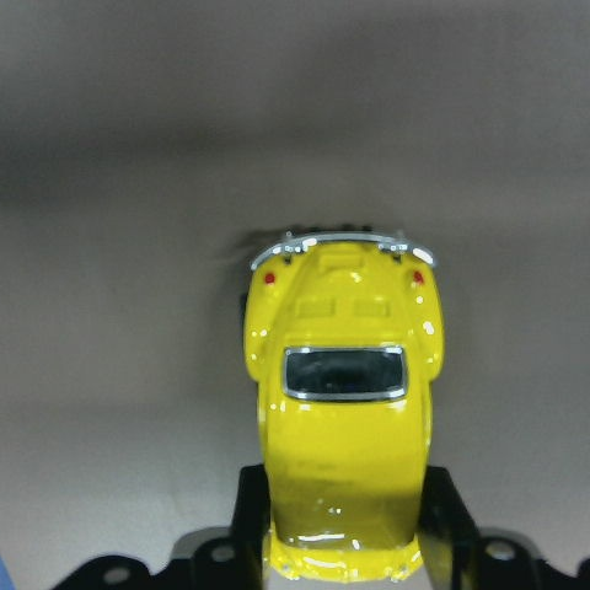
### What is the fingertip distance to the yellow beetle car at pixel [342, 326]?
65 millimetres

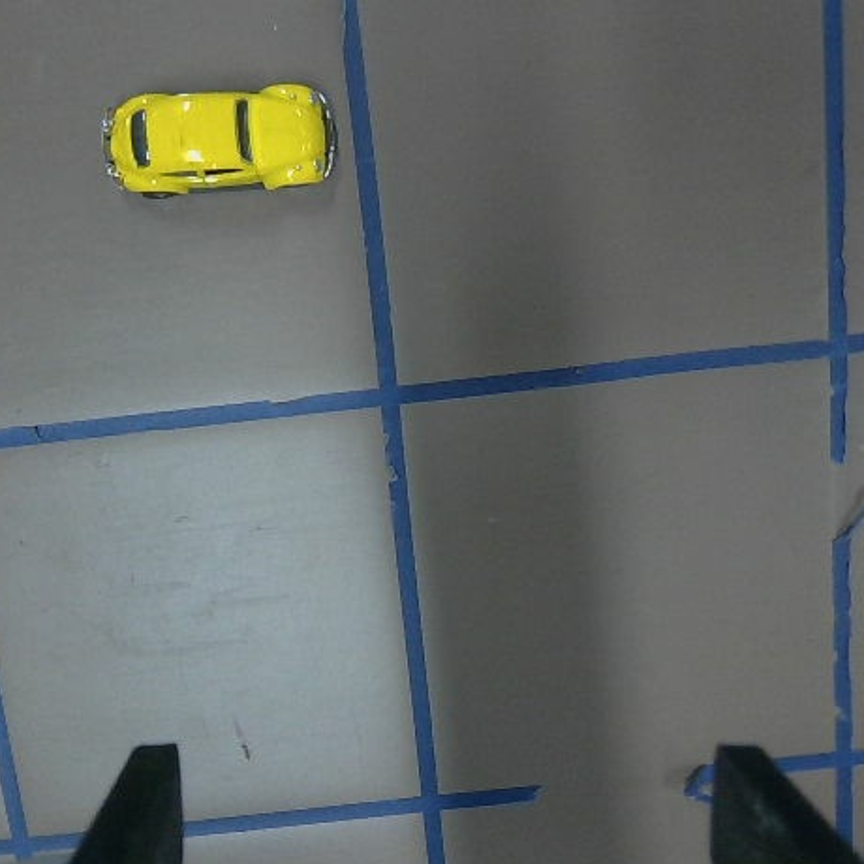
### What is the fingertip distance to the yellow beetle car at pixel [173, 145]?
345 millimetres

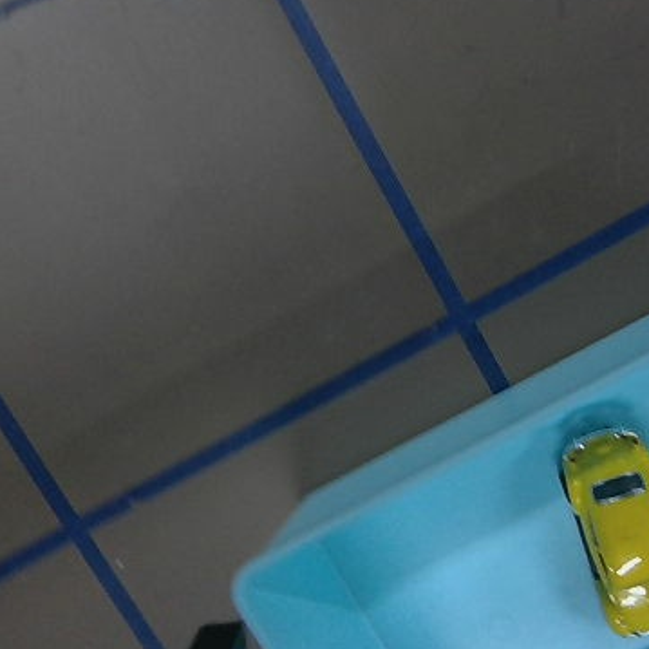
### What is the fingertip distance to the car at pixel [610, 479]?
260 millimetres

